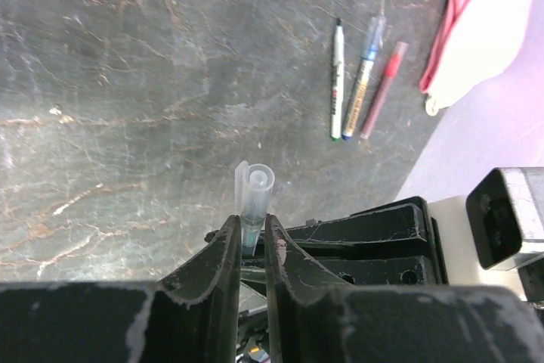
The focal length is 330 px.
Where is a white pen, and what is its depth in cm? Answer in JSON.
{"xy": [339, 38], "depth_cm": 29.4}
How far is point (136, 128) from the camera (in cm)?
21.2
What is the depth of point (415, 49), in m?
0.416
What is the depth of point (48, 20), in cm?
15.4
